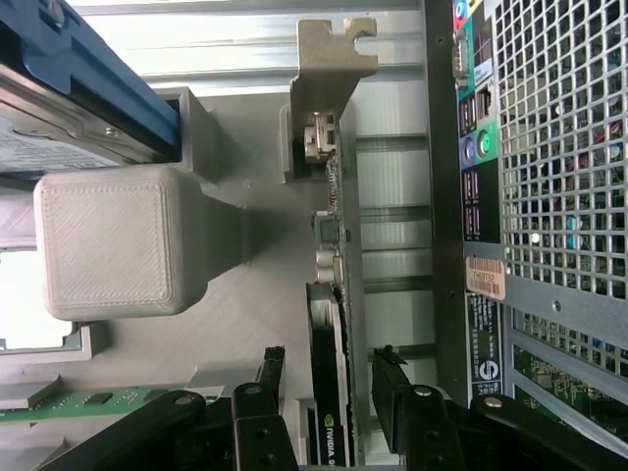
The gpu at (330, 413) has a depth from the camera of 14.0 centimeters.
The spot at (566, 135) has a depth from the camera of 12.2 centimeters.
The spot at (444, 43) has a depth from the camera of 19.9 centimeters.
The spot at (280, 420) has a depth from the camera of 8.6 centimeters.
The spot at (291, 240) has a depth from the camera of 21.2 centimeters.
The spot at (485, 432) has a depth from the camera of 9.1 centimeters.
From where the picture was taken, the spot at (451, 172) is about 20.1 centimeters away.
